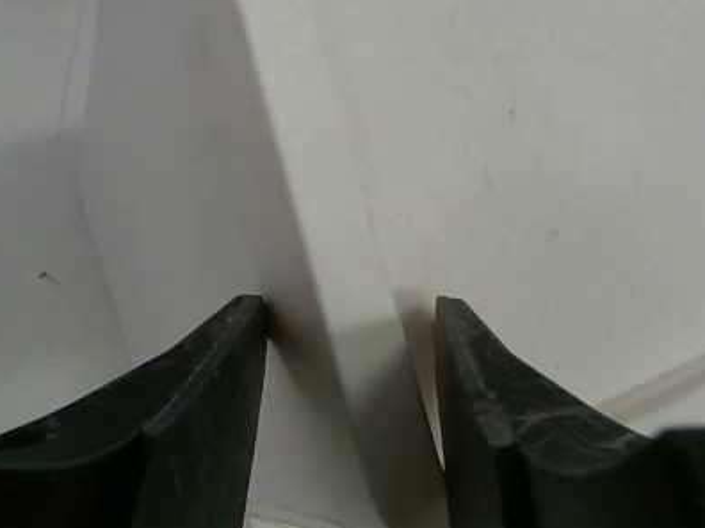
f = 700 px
Of point (337, 349) and the white box seen at (175, 68), the camera is farther from the white box seen at (175, 68).
From the lens, point (18, 59) is about 369 millimetres away.
Measured from the camera, point (139, 285) is 280 millimetres away.
A string stretched from the white box seen at (175, 68) to point (412, 441) would measure 104 millimetres.
The picture puts point (412, 441) at a depth of 130 millimetres.
